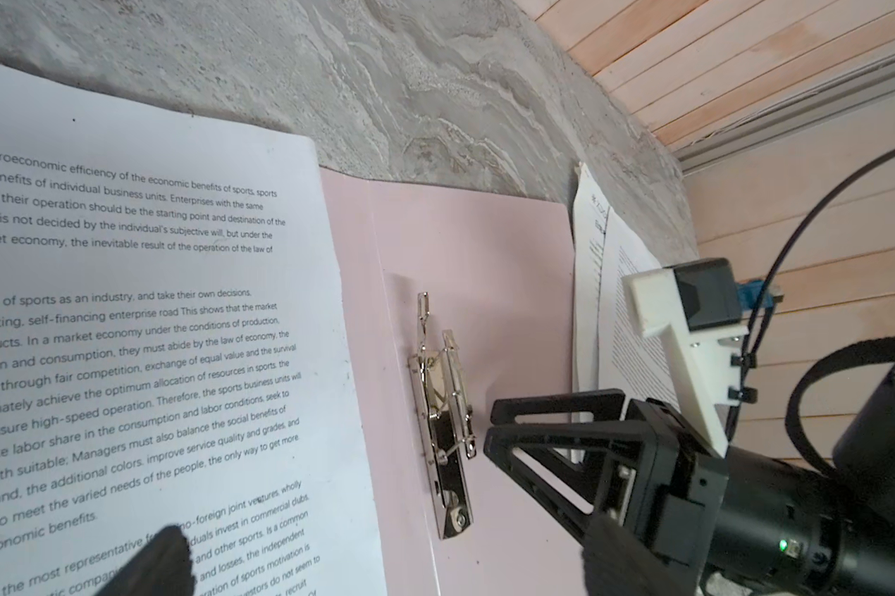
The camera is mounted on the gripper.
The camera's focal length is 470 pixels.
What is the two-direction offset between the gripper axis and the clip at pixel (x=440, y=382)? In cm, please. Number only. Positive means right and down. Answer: 3.5, 9.4
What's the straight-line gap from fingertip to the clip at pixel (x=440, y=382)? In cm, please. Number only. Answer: 19.4
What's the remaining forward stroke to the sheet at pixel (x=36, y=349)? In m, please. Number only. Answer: 0.080
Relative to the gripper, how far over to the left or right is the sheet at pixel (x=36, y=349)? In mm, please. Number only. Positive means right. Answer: -123
